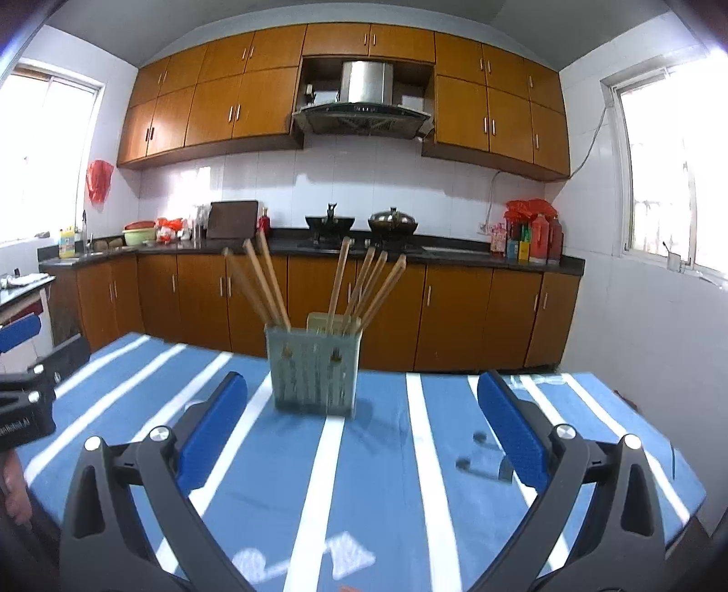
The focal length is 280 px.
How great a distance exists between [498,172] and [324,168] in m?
1.366

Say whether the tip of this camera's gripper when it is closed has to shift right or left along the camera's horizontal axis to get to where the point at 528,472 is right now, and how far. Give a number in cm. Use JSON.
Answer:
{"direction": "right", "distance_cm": 5.1}

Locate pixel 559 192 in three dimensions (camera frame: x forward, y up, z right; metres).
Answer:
(1.704, 0.831, 1.564)

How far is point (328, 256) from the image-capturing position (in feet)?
4.853

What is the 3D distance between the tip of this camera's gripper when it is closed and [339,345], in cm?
24.1

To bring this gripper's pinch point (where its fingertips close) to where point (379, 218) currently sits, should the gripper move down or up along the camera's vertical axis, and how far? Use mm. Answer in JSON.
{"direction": "up", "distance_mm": 512}

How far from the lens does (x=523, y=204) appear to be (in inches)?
71.78

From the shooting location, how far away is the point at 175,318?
1554 millimetres

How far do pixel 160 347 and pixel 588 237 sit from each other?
2.271 meters

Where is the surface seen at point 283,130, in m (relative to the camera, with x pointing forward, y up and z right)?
(1.473, 1.038, -0.496)

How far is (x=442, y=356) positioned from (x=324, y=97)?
204.9 cm

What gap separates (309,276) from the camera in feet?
4.931

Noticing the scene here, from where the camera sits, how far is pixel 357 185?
75.50 inches

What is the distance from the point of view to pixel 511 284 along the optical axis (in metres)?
1.526

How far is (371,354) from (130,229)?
2113mm

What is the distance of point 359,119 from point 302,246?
892 mm

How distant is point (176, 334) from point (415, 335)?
157.5 cm

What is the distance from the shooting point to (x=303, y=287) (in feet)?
4.975

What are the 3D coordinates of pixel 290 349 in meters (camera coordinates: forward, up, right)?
(0.370, -0.071, -0.098)

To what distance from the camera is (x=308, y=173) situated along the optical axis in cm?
189.3

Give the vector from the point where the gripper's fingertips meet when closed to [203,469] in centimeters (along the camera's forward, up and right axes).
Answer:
(-6.3, -1.9, -5.2)

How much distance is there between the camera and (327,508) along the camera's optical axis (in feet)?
0.779

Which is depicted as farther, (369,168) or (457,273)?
(369,168)

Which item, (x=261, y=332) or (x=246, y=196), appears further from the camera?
(x=246, y=196)
